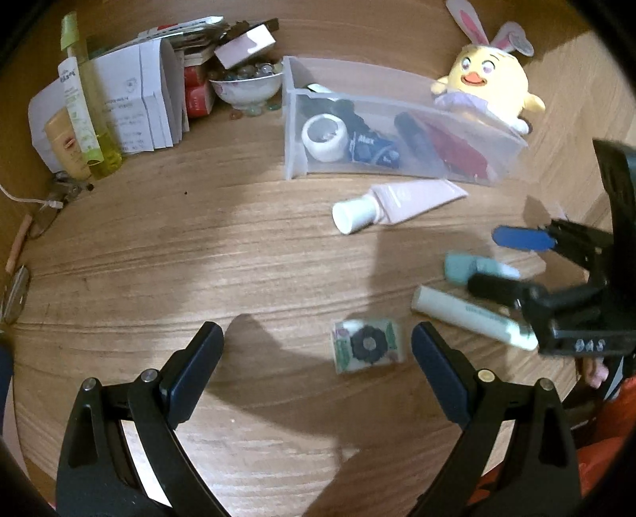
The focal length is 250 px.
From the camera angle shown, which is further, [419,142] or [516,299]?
[419,142]

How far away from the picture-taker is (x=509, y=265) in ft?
0.545

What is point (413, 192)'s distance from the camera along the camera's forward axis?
0.186 meters

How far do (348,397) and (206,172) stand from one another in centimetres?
21.0

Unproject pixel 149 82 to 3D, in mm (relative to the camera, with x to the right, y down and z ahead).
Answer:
(-165, -171, 149)

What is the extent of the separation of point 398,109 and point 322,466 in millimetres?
228

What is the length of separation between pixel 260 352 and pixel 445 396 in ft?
0.296

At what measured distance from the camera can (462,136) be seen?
0.172 meters

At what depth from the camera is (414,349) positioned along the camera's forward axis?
108 millimetres

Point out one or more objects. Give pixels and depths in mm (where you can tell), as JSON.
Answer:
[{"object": "small black-flower packet", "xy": [368, 344], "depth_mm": 113}, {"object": "mint green bottle", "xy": [473, 267], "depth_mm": 144}, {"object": "clear plastic bin", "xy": [296, 131]}, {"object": "yellow-green bottle", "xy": [90, 103]}, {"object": "pink tube", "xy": [410, 199], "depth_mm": 181}, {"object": "yellow plush chick", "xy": [489, 84], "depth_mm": 228}]

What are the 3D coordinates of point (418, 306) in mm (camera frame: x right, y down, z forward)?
(58, 28, 131)

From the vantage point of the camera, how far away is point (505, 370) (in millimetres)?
114

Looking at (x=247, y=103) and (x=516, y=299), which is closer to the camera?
(x=516, y=299)

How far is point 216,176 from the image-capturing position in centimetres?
19.4

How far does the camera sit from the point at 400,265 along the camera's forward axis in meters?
0.157

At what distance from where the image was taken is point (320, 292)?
0.141 m

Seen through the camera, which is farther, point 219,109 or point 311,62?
point 219,109

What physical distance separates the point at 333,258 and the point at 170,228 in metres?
0.122
